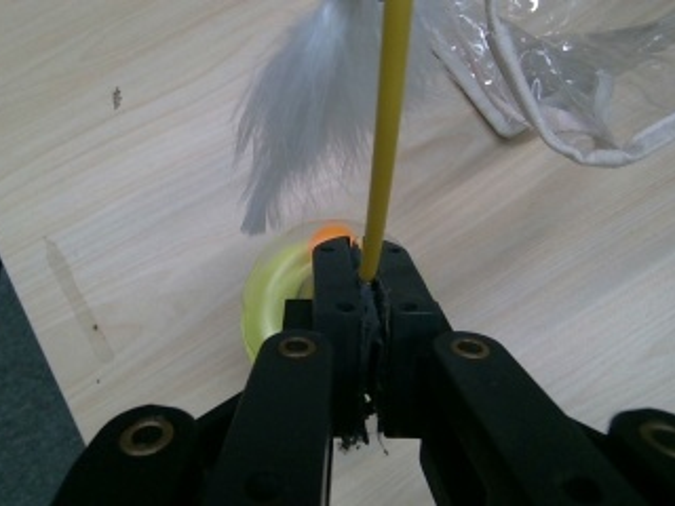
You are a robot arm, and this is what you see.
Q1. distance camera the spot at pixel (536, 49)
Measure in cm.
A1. 30.9 cm

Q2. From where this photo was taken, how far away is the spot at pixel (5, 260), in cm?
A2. 28.2 cm

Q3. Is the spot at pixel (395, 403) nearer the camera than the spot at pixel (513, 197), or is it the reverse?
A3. the spot at pixel (395, 403)

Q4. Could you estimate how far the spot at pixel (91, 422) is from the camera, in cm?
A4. 26.6 cm

